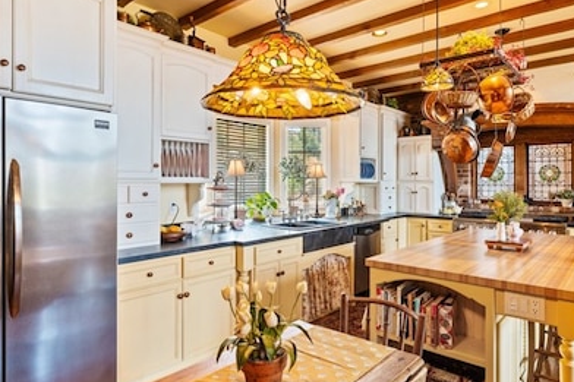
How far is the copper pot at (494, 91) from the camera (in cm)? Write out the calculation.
Opposite edges: (496, 72), (496, 115)
Physical size ≈ 27.3 cm
Size in the image = 115 - 72 = 43 px
Focal length ≈ 390 px
Distance = focal length * physical size / size in the image = 390 * 27.3 / 43 = 247.6 cm
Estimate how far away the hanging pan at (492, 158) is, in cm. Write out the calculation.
Opposite edges: (500, 140), (485, 178)
Physical size ≈ 34.3 cm
Size in the image = sqrt((500 - 485)^2 + (178 - 140)^2) = 41 px
Distance = focal length * physical size / size in the image = 390 * 34.3 / 41 = 326.3 cm
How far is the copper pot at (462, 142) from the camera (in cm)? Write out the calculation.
Opposite edges: (462, 114), (462, 164)
Physical size ≈ 34.7 cm
Size in the image = 164 - 114 = 50 px
Distance = focal length * physical size / size in the image = 390 * 34.7 / 50 = 270.7 cm
